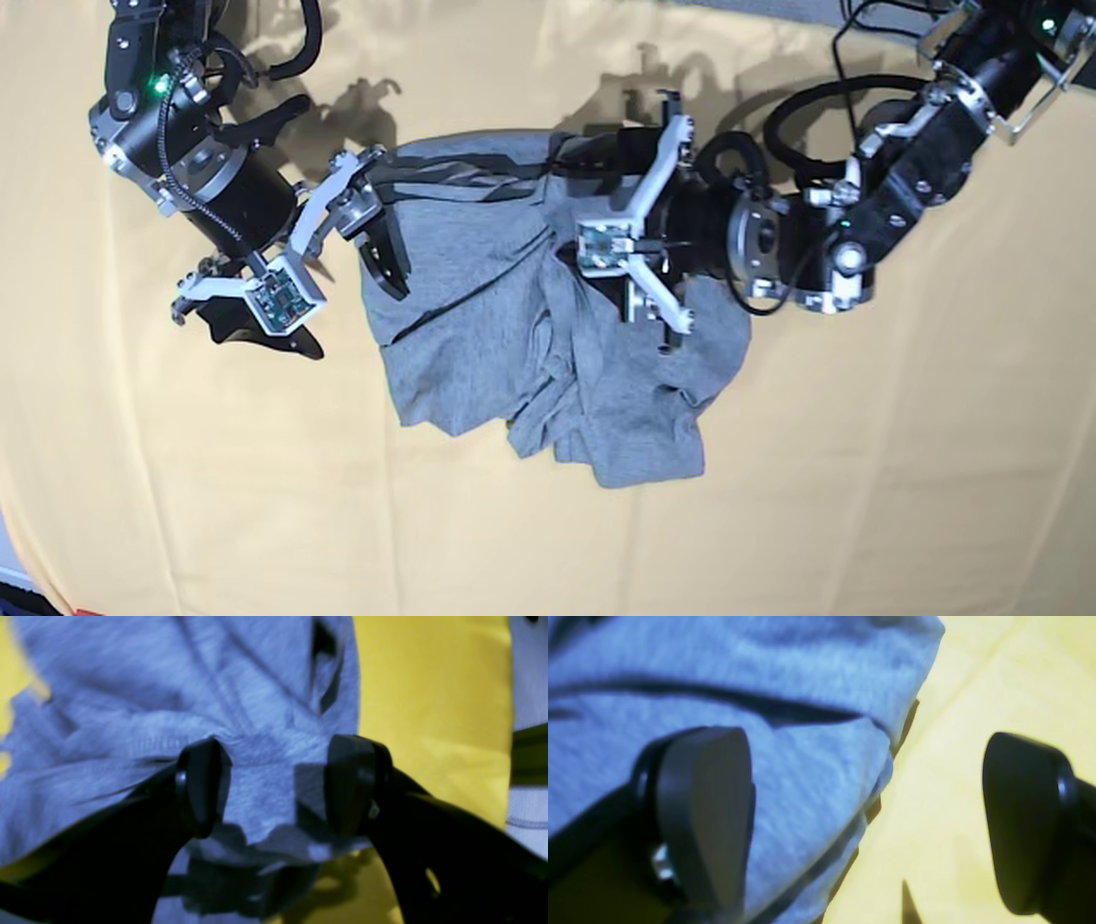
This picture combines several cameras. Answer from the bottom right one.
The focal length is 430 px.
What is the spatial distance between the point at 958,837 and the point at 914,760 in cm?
5.1

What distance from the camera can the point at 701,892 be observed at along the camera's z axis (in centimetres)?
8.6

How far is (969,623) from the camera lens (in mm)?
298

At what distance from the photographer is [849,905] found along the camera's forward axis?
0.21m

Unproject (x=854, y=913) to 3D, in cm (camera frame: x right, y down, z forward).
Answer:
(1.7, 7.1, 21.2)

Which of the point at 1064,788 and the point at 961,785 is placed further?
the point at 961,785

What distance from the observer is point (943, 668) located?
281 millimetres

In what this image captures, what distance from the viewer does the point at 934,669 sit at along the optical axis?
279mm

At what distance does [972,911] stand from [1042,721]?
0.14m

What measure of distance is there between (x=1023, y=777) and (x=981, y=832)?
16.6 cm

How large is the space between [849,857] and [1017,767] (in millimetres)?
136

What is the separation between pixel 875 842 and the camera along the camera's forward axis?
0.23m

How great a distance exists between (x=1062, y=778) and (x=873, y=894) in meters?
0.16

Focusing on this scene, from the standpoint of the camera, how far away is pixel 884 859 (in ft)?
0.74

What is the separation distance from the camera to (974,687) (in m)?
0.28

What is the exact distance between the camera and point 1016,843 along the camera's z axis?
87 mm

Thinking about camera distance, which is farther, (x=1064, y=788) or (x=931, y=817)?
(x=931, y=817)

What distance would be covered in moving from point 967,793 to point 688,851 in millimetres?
199

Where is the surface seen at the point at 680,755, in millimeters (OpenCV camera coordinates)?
(-25, -2, 80)

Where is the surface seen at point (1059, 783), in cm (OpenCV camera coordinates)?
(4.2, 0.2, 7.3)
